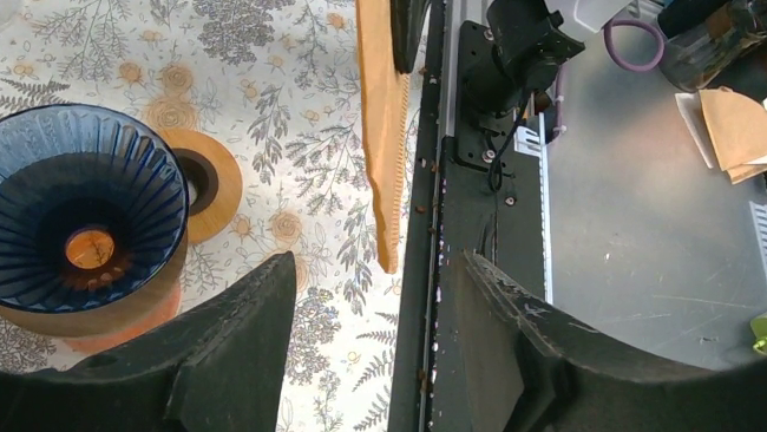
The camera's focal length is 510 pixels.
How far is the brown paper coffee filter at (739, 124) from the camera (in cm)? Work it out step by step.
Actual size: about 9.9 cm
Endpoints: (728, 91), (752, 158)
Size in pixels = sqrt((752 - 728)^2 + (158 - 91)^2) = 71 px
Depth = focal length * actual size / size in pixels = 510 * 9.9 / 71 = 71.1 cm
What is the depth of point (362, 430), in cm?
41.0
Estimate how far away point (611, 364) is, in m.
0.068
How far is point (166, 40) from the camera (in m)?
0.481
